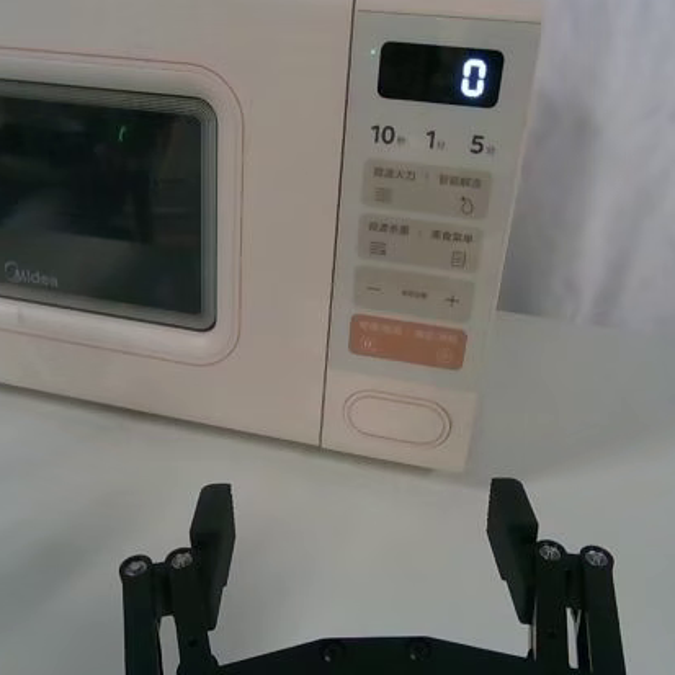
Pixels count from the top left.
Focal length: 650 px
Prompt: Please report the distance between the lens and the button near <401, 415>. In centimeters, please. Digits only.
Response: 34.5

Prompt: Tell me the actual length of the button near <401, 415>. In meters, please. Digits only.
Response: 0.058

